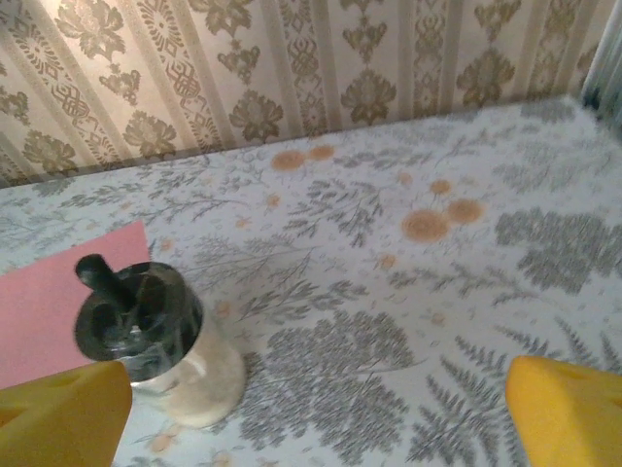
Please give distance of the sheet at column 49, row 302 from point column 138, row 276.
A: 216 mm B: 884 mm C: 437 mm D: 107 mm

A

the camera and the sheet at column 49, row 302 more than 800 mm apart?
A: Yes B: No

B

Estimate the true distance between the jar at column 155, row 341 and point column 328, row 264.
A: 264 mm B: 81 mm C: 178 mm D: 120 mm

C

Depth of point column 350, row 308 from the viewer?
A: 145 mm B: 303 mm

B

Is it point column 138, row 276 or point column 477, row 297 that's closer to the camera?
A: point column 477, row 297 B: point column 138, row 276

B

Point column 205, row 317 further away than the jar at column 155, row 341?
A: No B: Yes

B

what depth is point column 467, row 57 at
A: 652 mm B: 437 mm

B

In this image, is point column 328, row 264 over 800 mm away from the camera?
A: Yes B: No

B

